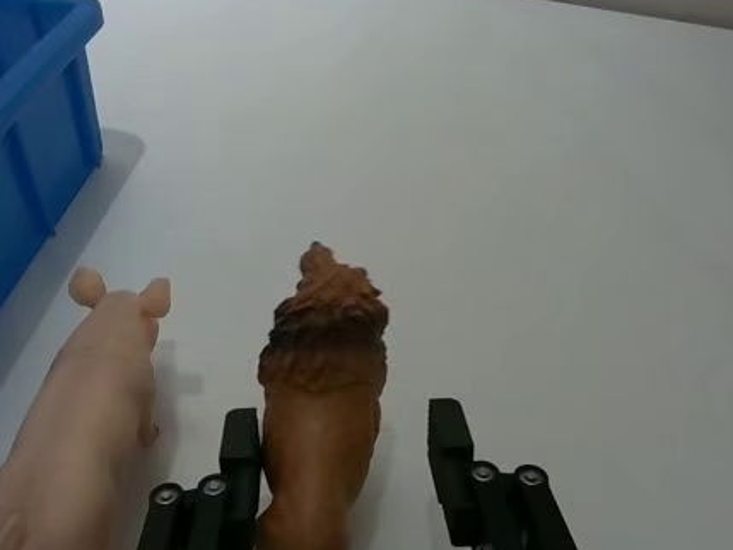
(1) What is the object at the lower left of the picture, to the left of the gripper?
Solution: A pink toy pig
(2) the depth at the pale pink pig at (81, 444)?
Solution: 154mm.
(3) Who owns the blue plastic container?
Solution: Can't tell from the photo
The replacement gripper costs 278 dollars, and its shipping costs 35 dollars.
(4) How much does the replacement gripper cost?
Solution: 278 dollars
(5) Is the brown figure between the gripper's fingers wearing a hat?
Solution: No, it isn't wearing a hat.
